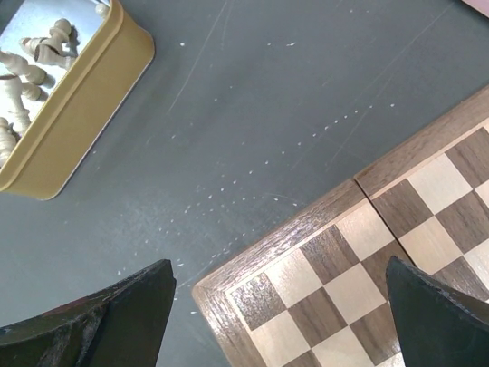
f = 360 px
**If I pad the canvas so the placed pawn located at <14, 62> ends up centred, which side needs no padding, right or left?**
right

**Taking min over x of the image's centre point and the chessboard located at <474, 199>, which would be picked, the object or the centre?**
the centre

